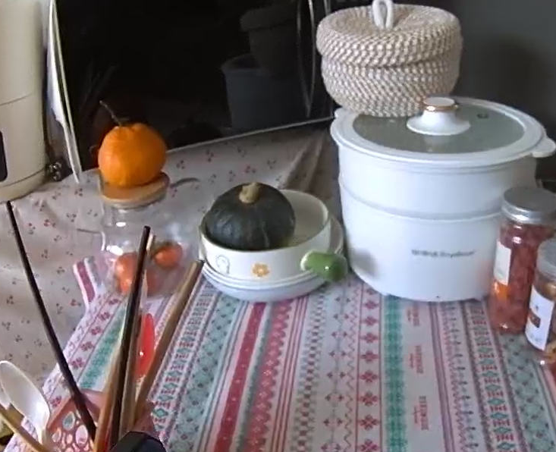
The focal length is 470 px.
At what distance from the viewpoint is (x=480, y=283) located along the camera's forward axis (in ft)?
1.91

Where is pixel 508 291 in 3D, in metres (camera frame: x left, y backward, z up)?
(-0.231, -0.530, -0.066)

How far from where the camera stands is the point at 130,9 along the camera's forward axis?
0.68 metres

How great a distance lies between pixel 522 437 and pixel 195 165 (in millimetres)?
588

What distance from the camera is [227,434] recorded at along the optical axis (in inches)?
18.88

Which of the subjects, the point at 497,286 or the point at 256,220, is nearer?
the point at 497,286

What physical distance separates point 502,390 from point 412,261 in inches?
6.57

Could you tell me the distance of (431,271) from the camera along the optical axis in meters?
0.58

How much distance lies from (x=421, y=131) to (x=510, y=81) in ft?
1.03

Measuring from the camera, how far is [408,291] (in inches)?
23.81

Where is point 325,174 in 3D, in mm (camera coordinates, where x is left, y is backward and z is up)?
(-77, -917, 83)

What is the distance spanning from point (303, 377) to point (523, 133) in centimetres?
35.5

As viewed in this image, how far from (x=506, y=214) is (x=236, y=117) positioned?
43.4 centimetres

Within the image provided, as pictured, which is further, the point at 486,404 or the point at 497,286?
the point at 497,286

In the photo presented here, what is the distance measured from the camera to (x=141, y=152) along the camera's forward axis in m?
0.64

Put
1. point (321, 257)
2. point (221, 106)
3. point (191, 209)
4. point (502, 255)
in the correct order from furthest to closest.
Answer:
point (221, 106)
point (191, 209)
point (321, 257)
point (502, 255)

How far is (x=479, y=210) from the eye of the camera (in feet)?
1.76

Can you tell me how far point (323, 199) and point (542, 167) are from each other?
0.36 metres

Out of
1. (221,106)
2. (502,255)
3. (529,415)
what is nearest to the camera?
(529,415)

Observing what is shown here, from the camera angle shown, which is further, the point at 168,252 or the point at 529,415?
the point at 168,252

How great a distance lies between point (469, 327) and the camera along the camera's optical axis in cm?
57.0

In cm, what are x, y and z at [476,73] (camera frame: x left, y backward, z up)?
(-32.3, -87.9, 26.0)

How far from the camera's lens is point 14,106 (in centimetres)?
74.0
